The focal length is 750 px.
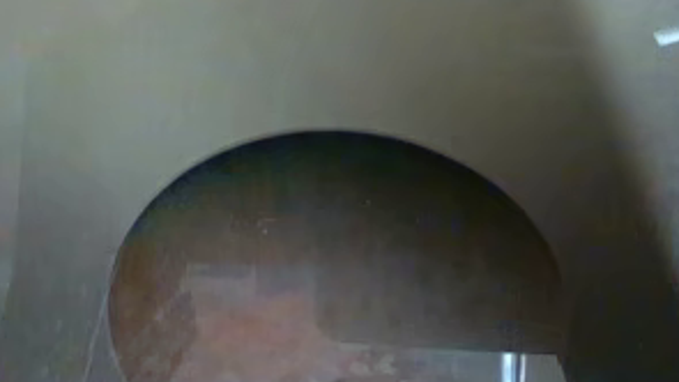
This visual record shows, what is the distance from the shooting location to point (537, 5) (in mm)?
60

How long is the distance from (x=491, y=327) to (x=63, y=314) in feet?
0.140

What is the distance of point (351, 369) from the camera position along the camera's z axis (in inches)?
3.01

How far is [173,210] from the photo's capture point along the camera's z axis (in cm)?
6.9

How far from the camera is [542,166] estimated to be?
6.6cm

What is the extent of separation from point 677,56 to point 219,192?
0.133ft

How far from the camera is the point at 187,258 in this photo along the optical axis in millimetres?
71

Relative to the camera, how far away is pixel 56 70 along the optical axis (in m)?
0.064

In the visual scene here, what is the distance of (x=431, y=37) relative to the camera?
62 millimetres

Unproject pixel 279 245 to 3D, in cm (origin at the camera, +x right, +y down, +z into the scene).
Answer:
(-0.6, 0.5, 7.0)

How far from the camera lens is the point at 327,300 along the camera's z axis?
7.3cm

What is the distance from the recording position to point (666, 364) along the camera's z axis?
0.241 feet

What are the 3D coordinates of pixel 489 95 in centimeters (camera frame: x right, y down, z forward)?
(1.3, -0.8, 6.4)

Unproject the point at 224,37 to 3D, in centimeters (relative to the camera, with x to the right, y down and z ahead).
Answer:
(-0.9, -1.3, 6.2)

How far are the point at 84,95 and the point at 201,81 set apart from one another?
0.010 meters

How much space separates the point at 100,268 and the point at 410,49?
0.036m

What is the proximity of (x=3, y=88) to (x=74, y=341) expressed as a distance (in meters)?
0.027
